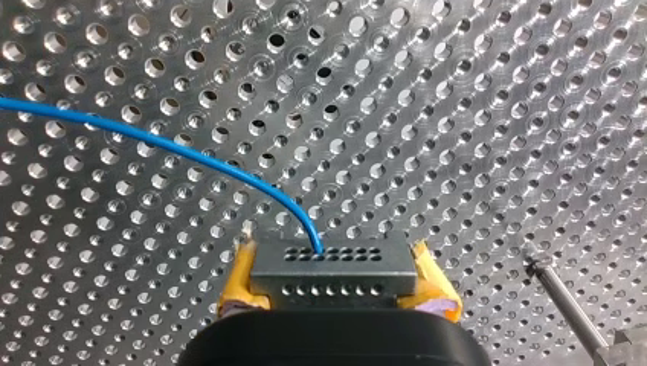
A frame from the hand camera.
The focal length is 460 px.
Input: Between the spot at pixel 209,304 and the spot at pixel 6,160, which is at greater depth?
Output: the spot at pixel 209,304
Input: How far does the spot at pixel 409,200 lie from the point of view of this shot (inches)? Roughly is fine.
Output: 11 inches
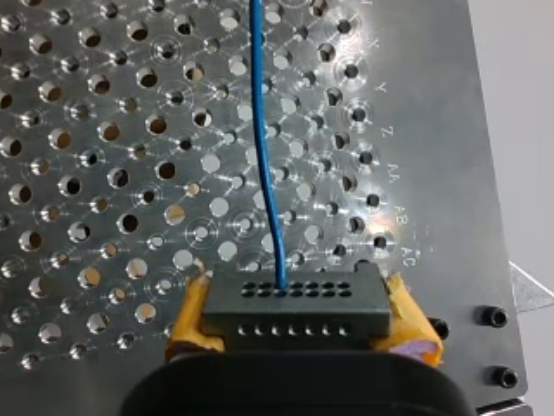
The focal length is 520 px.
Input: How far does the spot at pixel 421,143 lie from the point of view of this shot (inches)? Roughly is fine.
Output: 10 inches
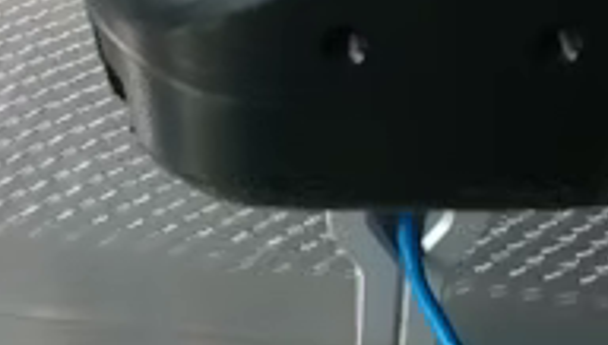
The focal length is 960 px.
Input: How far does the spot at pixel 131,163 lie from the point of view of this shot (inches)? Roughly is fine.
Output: 23 inches
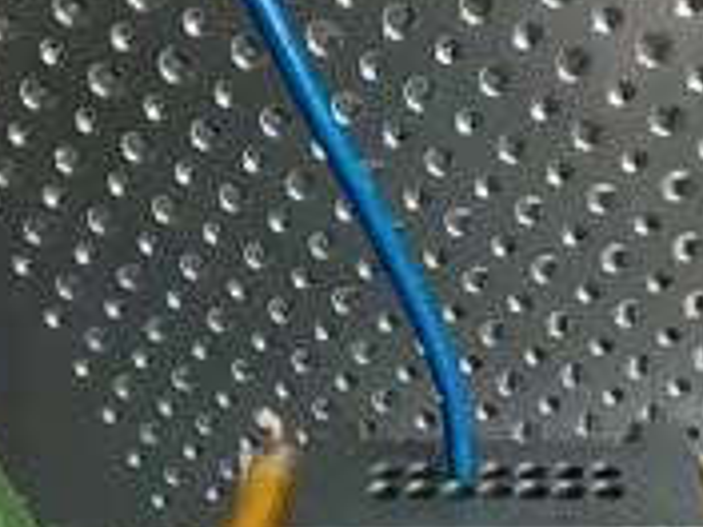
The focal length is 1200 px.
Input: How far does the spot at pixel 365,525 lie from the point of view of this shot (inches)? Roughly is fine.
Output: 4 inches
